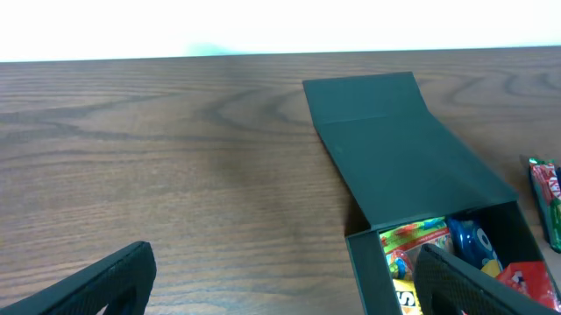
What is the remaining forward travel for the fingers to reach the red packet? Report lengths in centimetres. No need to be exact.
15cm
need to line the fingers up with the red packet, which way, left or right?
Right
